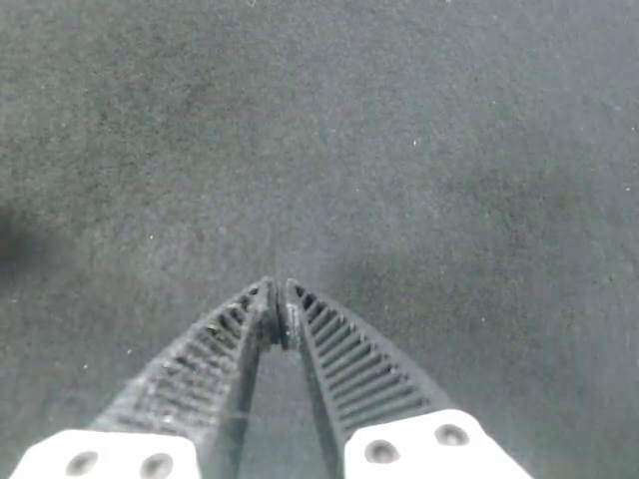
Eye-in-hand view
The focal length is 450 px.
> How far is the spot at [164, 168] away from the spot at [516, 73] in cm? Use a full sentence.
The Euclidean distance from the spot at [164, 168] to the spot at [516, 73] measures 16.9 centimeters.
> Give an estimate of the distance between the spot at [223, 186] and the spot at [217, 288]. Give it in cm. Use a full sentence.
The vector from the spot at [223, 186] to the spot at [217, 288] has a length of 4.2 centimeters.
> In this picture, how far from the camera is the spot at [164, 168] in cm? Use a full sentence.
Relative to the camera, the spot at [164, 168] sits at a depth of 18.5 centimeters.
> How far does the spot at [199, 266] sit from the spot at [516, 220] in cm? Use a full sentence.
The Euclidean distance from the spot at [516, 220] to the spot at [199, 266] measures 13.3 centimeters.
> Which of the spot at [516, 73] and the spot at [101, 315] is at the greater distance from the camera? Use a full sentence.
Between the spot at [516, 73] and the spot at [101, 315], the greater distance from the camera belongs to the spot at [516, 73].
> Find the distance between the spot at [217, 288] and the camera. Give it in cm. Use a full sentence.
The spot at [217, 288] has a depth from the camera of 17.3 centimeters.
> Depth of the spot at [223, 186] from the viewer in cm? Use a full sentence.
In this image, the depth of the spot at [223, 186] is roughly 18.5 centimeters.
